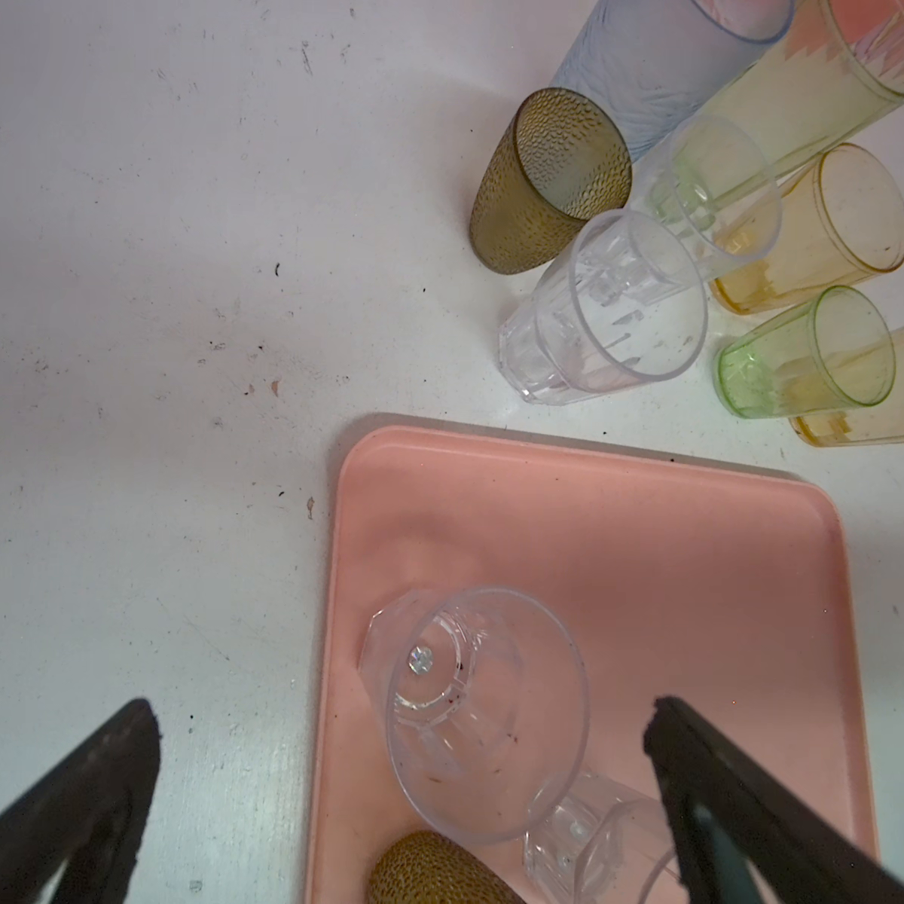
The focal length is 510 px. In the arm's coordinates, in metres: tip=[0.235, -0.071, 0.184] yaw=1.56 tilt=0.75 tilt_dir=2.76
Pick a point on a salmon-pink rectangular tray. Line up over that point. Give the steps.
Salmon-pink rectangular tray: pixel (682, 563)
Spot straight below the gripper: (288, 630)
Gap right in the image ~ 0.256 m
Gap up in the image ~ 0.031 m
Image right, in the arm's axes = (cos(yaw), sin(yaw)) = (cos(1.56), sin(1.56)) = (0.011, 1.000)
Image up, in the arm's axes = (-sin(yaw), cos(yaw)) = (-1.000, 0.011)
Move = gap right * image right + gap up * image up = 0.256 * (0.011, 1.000) + 0.031 * (-1.000, 0.011) = (-0.028, 0.256) m
Goal = tip + move = (0.235, -0.071) + (-0.028, 0.256) = (0.207, 0.185) m
Length of the move = sqrt((-0.028)**2 + 0.256**2) = 0.258 m
Lined up to begin with (within 0.02 m)? 0.258 >= 0.02, so no
